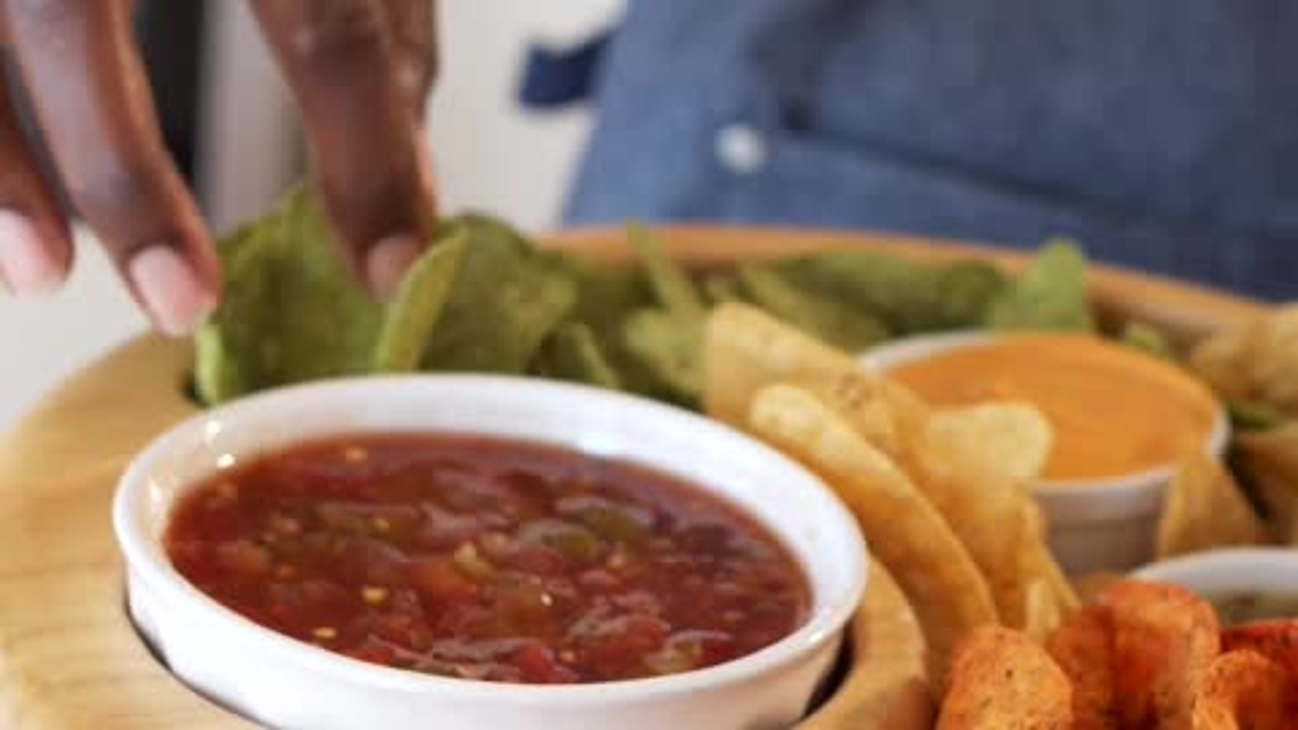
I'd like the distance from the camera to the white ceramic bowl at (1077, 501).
Approximately 60.1 centimetres.
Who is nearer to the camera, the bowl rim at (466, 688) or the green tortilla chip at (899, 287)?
The closer one is the bowl rim.
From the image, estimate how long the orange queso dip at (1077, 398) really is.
About 6.6 centimetres, I think.
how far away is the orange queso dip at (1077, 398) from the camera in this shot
It's 63.8 centimetres away.
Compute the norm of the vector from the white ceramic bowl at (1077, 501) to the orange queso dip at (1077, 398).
Around 4.3 centimetres.
